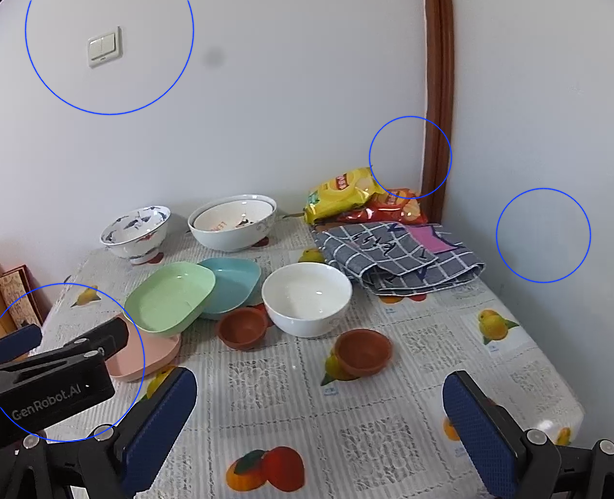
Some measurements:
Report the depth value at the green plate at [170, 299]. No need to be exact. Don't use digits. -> forty-three centimetres
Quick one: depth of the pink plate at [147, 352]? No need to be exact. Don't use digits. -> thirty-seven centimetres
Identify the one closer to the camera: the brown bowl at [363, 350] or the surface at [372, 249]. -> the brown bowl at [363, 350]
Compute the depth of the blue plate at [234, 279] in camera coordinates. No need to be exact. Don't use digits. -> fifty-one centimetres
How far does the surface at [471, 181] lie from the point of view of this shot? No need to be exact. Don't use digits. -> sixty-four centimetres
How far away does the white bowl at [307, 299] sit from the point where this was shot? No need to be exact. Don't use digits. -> forty-four centimetres
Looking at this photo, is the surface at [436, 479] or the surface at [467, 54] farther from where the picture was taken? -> the surface at [467, 54]
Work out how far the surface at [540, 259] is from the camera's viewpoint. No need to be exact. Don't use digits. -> forty-five centimetres
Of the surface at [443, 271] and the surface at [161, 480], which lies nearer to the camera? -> the surface at [161, 480]
